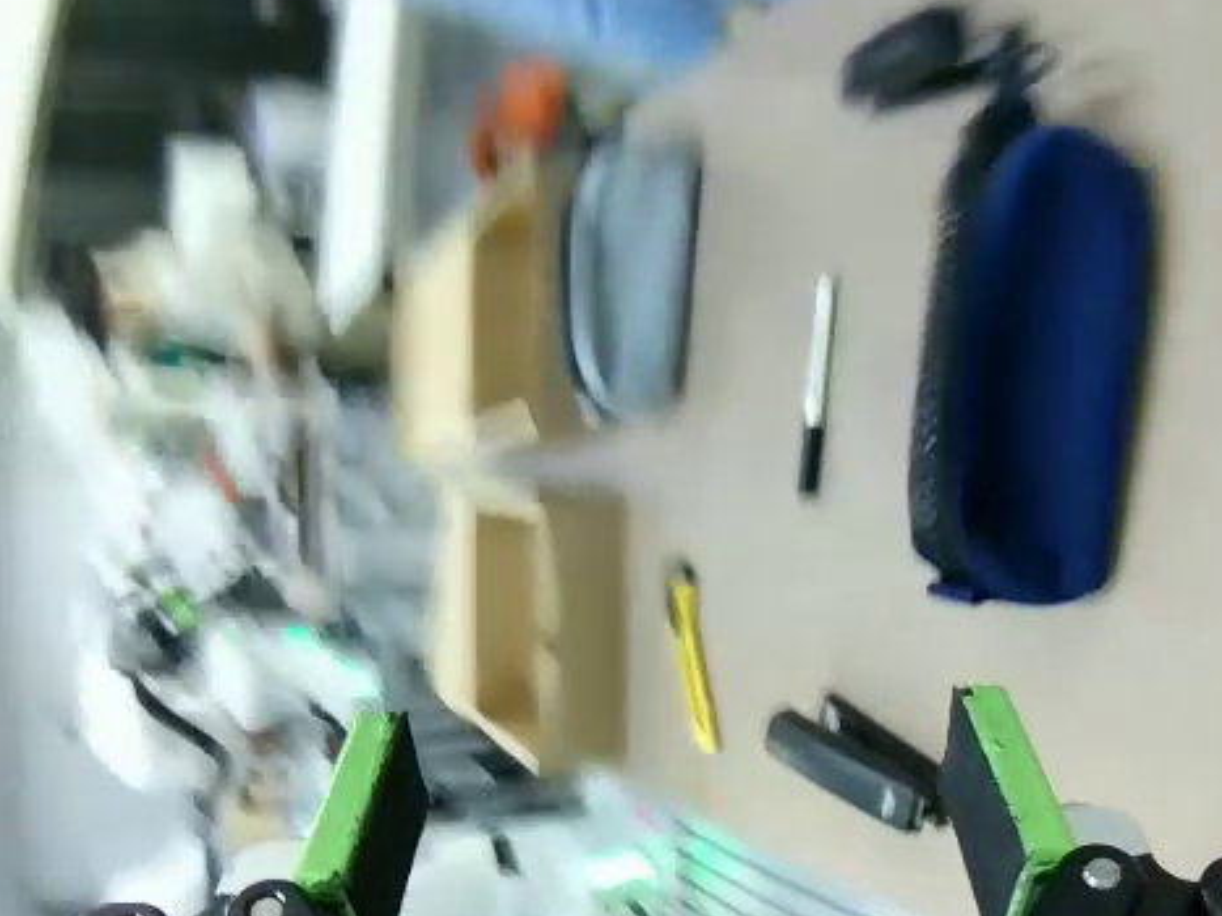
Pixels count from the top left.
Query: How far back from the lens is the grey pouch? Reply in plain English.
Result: It's roughly 723 mm from the lens.
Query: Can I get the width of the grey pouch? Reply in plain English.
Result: About 100 mm.
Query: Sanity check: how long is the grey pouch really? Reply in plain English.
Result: My estimate is 222 mm.
